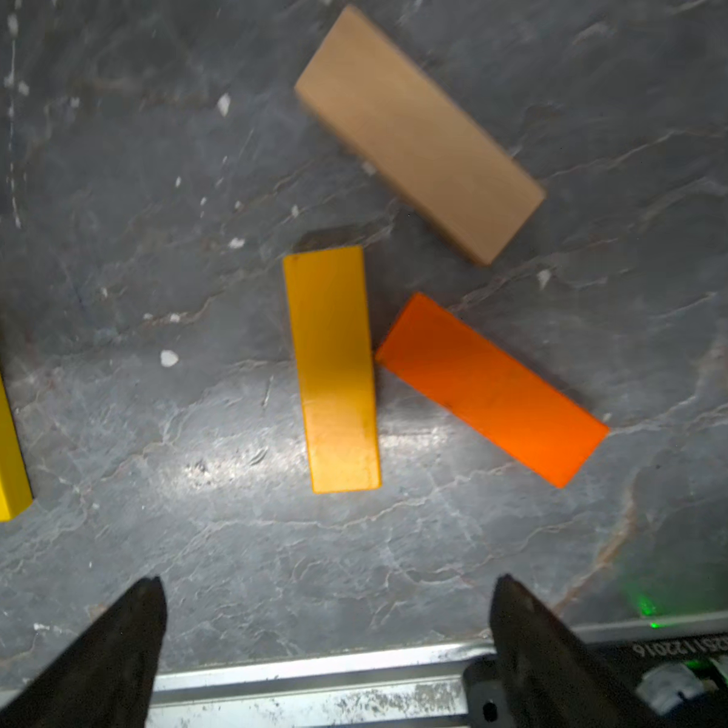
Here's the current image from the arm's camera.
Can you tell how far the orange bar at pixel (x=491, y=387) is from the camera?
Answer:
about 15.7 cm
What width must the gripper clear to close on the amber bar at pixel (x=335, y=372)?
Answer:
about 3.0 cm
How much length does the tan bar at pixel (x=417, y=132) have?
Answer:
about 9.0 cm
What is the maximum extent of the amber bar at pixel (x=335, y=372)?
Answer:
about 9.1 cm
